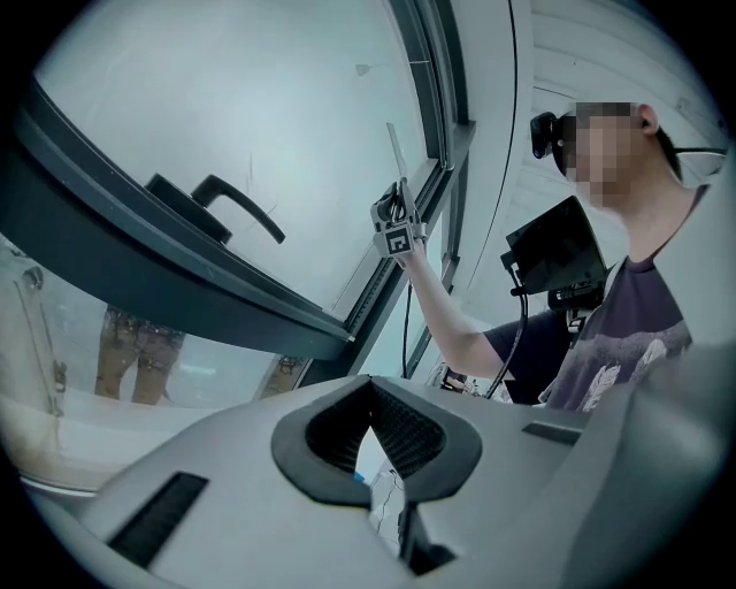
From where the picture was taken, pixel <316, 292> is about 0.403 m away.
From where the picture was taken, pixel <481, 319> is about 3.489 m away.
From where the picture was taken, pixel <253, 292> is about 0.198 m away.
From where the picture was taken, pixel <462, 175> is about 1.164 m away.
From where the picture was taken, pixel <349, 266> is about 0.473 m away.
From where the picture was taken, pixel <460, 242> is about 1.939 m away.
